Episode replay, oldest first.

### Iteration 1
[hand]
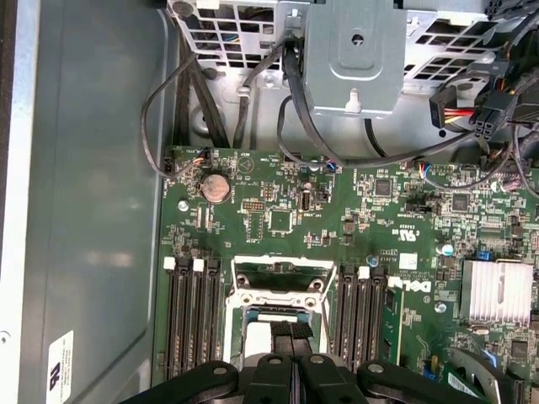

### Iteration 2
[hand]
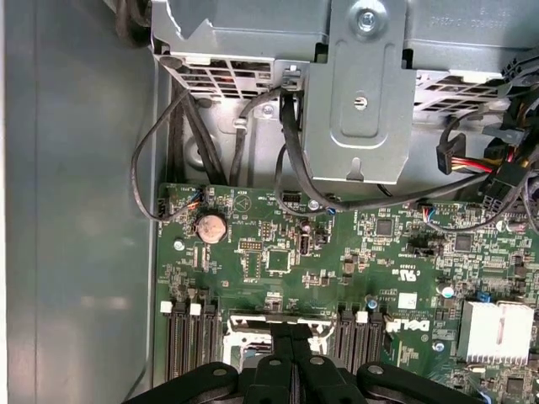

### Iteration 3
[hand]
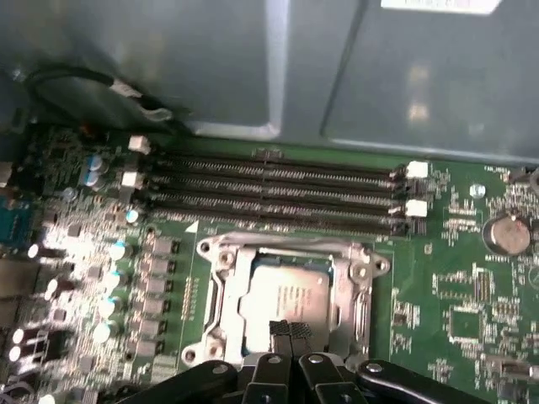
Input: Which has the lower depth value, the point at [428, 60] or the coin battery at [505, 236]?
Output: the point at [428, 60]
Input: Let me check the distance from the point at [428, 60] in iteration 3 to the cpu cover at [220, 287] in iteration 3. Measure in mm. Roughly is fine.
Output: 135 mm
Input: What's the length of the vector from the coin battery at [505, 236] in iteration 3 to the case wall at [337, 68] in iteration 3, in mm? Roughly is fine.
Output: 130 mm
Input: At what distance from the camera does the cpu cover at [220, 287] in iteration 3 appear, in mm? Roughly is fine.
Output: 171 mm
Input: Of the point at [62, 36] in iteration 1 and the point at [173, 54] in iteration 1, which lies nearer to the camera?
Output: the point at [62, 36] in iteration 1
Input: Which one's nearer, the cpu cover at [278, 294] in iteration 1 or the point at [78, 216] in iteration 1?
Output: the point at [78, 216] in iteration 1
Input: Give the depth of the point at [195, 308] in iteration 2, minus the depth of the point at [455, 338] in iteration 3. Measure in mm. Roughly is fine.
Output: 57 mm
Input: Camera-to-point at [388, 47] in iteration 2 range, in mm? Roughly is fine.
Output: 148 mm
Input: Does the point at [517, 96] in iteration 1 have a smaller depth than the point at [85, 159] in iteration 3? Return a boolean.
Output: true
